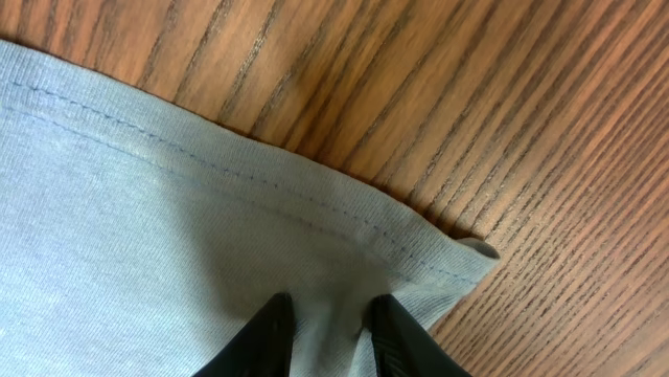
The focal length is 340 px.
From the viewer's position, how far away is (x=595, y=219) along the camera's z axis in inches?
3.45

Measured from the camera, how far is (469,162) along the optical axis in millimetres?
83

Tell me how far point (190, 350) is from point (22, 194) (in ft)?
0.204

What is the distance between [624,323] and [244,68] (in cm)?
12.5

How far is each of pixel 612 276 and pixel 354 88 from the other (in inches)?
3.44

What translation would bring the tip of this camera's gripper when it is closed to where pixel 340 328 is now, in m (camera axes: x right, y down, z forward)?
(0.003, 0.006, 0.003)

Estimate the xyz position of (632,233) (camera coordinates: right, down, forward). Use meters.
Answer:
(0.080, 0.012, 0.089)

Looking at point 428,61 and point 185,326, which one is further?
point 185,326

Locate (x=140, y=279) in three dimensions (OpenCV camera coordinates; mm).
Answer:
(-53, 26, 94)

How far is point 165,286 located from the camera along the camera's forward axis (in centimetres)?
9.5

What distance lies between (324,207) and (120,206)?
53 millimetres

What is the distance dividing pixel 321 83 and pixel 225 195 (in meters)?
0.037

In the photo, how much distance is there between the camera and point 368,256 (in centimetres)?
9.0

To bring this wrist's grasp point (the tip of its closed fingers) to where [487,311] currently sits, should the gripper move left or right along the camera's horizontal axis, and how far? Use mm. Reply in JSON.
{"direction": "right", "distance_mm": 45}

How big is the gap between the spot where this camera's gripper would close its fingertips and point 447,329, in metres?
0.035

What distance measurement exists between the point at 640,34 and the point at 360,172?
6.9cm

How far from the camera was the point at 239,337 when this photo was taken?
0.219 ft

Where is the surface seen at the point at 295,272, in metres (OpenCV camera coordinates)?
(-0.010, 0.023, 0.093)

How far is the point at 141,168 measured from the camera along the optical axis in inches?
3.34

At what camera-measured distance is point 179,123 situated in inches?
3.19

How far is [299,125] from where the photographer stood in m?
0.081

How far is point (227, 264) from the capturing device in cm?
9.2
